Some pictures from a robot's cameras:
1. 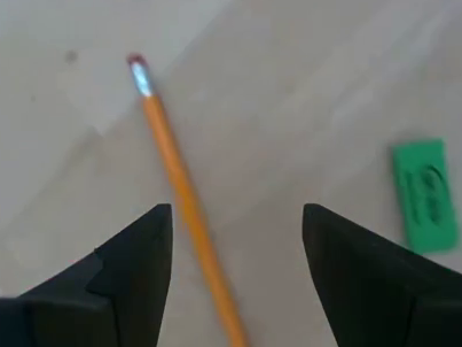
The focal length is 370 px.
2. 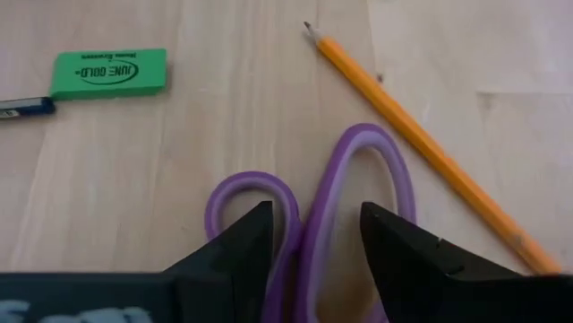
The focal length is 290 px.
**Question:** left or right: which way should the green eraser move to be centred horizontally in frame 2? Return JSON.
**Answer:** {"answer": "right"}

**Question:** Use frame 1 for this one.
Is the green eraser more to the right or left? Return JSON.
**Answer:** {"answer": "right"}

